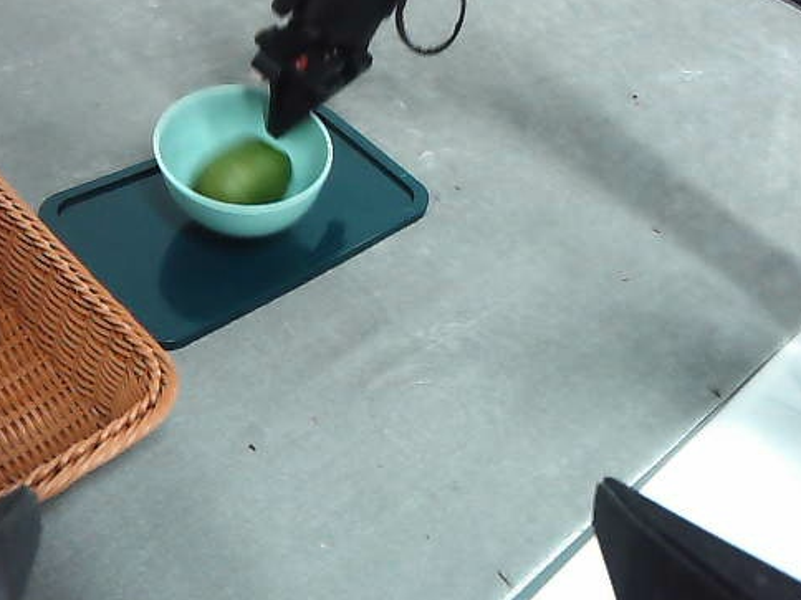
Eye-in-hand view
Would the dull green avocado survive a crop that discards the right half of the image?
yes

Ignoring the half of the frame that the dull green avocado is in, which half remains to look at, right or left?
right

